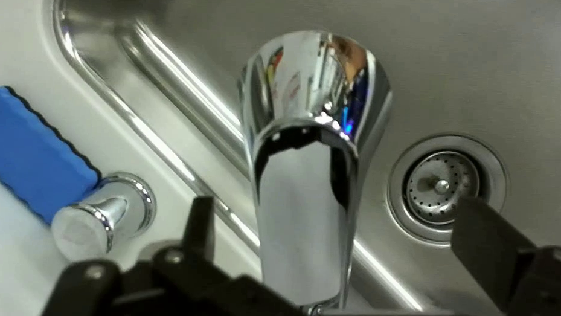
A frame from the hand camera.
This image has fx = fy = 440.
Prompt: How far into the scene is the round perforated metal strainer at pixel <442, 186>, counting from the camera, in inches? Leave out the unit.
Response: 18.5

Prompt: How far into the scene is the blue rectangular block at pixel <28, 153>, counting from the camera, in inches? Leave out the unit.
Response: 12.4

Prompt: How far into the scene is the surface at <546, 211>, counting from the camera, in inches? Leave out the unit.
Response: 18.2

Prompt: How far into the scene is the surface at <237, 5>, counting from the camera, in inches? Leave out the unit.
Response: 17.7

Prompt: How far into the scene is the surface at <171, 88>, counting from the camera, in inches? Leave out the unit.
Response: 16.6

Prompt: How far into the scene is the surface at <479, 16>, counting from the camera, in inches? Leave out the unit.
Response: 16.9

